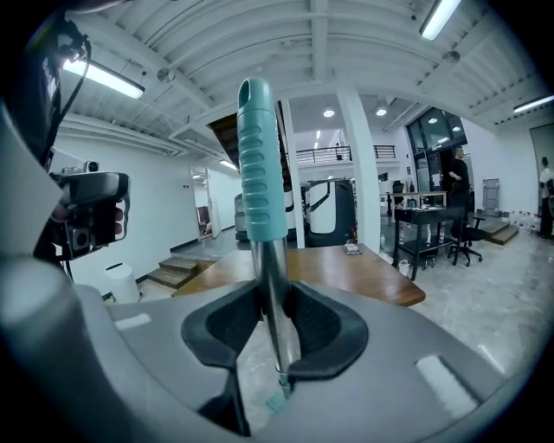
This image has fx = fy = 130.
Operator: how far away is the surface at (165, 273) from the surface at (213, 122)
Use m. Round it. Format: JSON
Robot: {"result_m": 2.9}
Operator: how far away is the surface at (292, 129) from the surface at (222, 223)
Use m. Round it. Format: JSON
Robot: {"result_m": 3.7}
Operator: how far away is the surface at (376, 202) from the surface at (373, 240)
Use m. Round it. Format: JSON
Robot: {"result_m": 0.5}
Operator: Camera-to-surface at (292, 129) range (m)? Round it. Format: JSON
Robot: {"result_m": 1.6}
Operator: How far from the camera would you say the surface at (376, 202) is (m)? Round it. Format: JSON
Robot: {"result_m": 1.3}
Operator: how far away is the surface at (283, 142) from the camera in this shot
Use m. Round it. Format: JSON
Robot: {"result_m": 2.5}
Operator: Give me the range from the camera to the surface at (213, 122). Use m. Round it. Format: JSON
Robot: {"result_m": 2.0}
